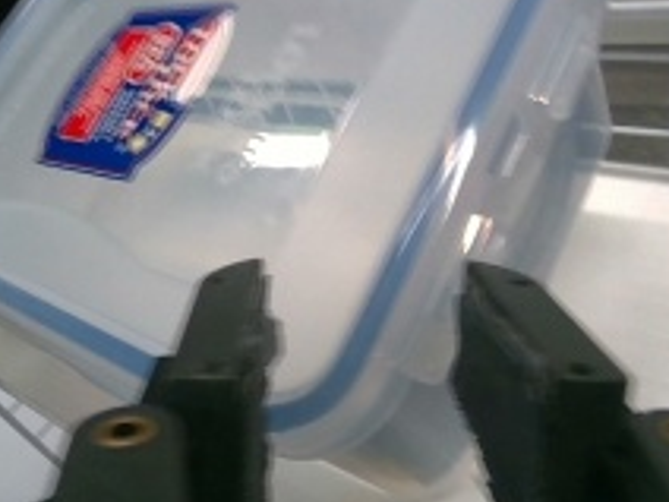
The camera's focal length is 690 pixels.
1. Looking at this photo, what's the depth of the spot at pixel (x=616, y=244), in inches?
7.6 in
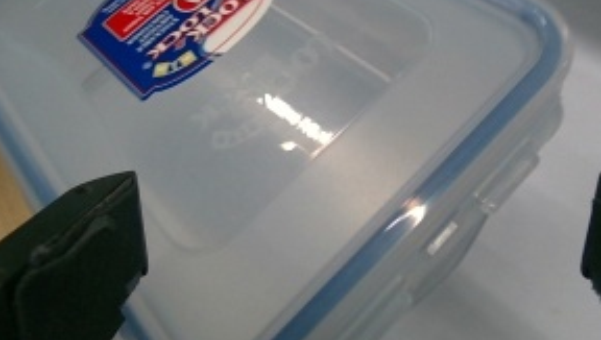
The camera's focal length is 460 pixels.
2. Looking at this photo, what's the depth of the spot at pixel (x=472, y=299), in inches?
5.7 in
